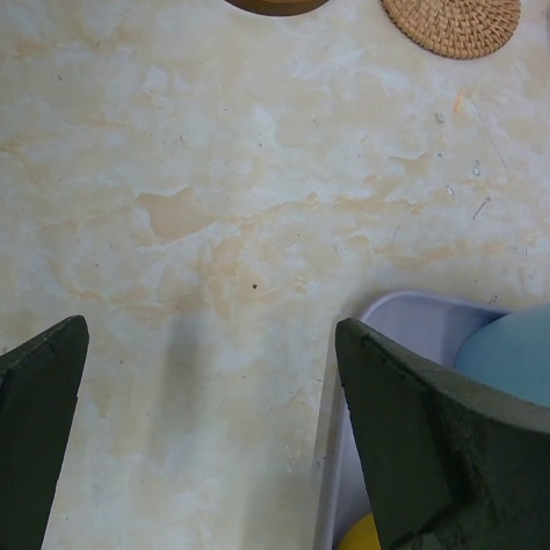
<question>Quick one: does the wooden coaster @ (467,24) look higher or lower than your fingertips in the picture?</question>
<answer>higher</answer>
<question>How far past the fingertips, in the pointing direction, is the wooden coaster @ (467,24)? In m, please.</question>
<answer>roughly 0.228 m</answer>
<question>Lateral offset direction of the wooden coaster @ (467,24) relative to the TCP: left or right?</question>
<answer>right</answer>
